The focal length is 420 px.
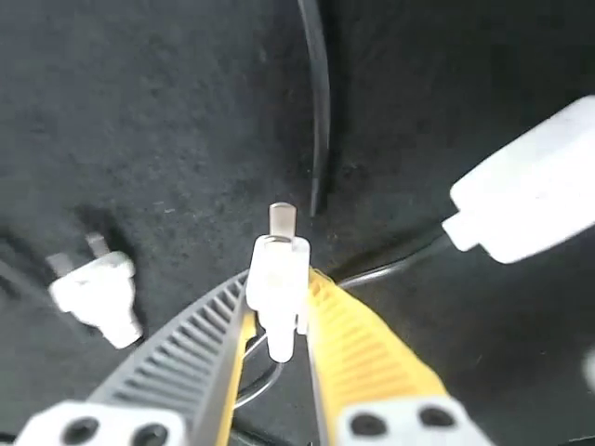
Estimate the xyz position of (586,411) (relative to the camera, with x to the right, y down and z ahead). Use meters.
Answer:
(0.149, 0.096, 0.208)

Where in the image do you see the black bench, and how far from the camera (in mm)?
(139,111), 127 mm

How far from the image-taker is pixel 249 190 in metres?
0.14

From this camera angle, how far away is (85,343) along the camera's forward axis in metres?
0.18

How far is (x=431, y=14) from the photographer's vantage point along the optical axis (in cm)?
11.4

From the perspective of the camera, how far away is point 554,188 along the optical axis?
0.395 ft

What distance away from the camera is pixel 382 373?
0.295 feet

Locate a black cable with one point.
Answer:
(321,102)

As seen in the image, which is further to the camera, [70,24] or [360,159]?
[360,159]

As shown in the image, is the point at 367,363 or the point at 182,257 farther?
the point at 182,257

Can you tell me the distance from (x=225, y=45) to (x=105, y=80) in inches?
1.43

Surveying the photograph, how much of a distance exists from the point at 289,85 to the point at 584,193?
8.9cm

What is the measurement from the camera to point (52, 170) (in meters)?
0.14

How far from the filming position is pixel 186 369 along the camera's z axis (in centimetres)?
8.9

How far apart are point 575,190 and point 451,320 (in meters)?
0.08

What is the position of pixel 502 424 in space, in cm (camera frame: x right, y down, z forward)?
(10.7, 10.3, 21.2)

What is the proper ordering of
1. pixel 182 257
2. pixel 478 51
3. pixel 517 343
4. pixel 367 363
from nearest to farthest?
1. pixel 367 363
2. pixel 478 51
3. pixel 182 257
4. pixel 517 343

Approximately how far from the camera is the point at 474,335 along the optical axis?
0.18m
